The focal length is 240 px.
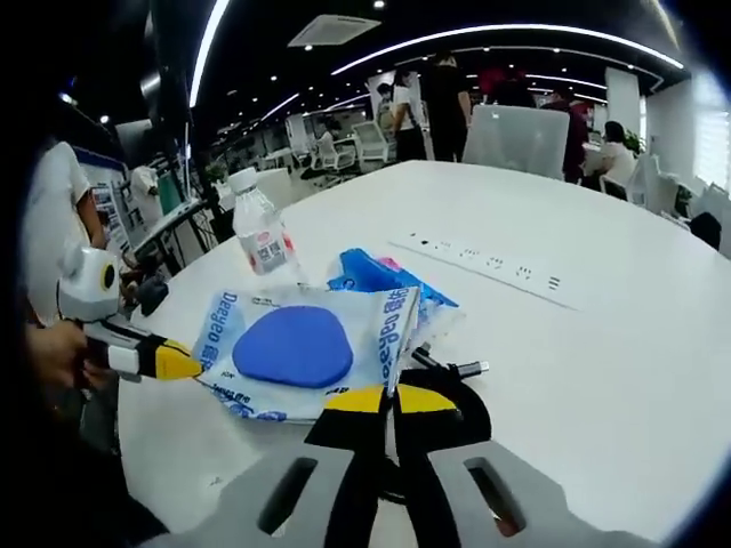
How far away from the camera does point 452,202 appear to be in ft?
1.722

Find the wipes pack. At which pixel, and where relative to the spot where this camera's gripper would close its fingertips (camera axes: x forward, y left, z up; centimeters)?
(298,346), offset (6.8, 8.6, -0.3)

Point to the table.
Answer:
(595, 343)

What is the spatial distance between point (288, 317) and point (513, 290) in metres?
0.258

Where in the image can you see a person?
(53, 228)

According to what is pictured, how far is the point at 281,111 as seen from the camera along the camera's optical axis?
448.1 centimetres

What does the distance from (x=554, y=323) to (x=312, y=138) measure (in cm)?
619.4

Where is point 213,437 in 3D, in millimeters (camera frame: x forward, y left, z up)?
(161, 176, -162)

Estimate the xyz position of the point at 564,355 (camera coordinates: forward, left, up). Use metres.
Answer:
(0.184, -0.179, -0.076)

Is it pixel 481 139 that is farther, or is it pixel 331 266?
pixel 481 139

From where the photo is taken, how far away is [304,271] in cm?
38.1

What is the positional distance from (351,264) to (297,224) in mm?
342

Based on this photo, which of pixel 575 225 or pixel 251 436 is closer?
pixel 251 436

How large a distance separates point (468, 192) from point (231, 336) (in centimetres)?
59.7

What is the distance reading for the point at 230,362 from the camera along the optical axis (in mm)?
196

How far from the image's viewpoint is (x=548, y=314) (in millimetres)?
230

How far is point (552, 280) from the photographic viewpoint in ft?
0.888

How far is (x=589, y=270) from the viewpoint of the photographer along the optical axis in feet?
0.886

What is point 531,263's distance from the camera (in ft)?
1.004

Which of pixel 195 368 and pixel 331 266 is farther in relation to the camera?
pixel 331 266
